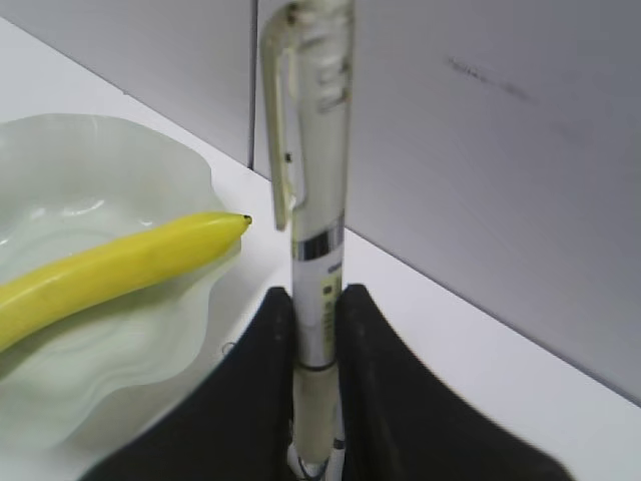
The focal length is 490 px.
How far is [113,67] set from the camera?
425mm

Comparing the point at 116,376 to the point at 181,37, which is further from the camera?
the point at 181,37

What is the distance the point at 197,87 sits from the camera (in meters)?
0.38

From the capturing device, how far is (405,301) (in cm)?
33.6

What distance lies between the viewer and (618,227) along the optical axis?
24.7 centimetres

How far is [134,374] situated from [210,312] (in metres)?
0.07

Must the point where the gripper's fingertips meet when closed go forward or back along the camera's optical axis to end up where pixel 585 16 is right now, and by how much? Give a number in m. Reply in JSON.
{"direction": "forward", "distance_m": 0.079}

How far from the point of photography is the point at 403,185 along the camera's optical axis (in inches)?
12.36

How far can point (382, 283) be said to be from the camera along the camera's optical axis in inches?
13.53

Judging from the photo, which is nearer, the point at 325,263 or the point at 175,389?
the point at 325,263

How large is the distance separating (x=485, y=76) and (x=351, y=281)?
164 millimetres

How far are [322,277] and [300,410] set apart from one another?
0.140ft

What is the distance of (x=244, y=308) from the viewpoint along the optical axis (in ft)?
1.06

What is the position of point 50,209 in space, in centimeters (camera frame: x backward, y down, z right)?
(-34.4, -0.8, -18.9)

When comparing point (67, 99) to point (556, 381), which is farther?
point (67, 99)

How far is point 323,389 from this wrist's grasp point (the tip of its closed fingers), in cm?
1.8

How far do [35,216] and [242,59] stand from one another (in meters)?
0.18

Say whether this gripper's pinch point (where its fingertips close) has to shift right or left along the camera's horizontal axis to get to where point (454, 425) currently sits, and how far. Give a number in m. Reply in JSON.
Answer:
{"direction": "right", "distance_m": 0.019}

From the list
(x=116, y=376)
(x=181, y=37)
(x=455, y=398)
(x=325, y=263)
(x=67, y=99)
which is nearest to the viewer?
(x=455, y=398)

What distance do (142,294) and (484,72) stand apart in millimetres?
240

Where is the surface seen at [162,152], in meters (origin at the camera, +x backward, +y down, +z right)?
(-0.336, -0.047, -0.109)

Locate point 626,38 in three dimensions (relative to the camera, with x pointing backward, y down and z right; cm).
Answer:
(-19.7, -7.3, 12.1)

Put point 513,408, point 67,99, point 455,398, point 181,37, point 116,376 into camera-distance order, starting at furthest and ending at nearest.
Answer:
1. point 67,99
2. point 181,37
3. point 513,408
4. point 116,376
5. point 455,398

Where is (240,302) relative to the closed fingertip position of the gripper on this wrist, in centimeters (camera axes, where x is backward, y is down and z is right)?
(-20.5, 2.8, -5.3)

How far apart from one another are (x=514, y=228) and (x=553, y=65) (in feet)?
0.32

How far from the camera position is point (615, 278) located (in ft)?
0.87

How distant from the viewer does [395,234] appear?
1.138 feet
